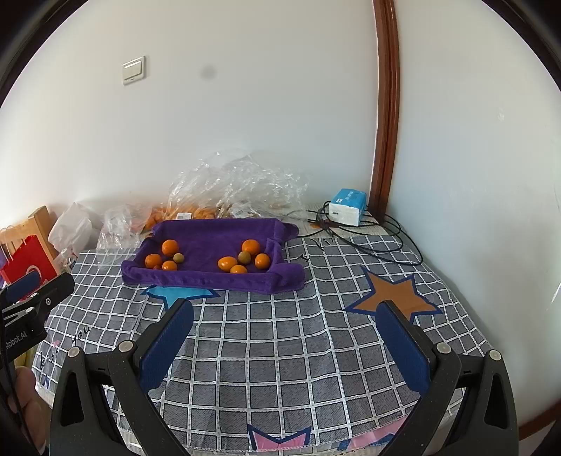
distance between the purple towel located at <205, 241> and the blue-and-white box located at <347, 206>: 38.5 cm
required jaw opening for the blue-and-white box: 9.8 cm
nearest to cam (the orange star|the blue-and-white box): the orange star
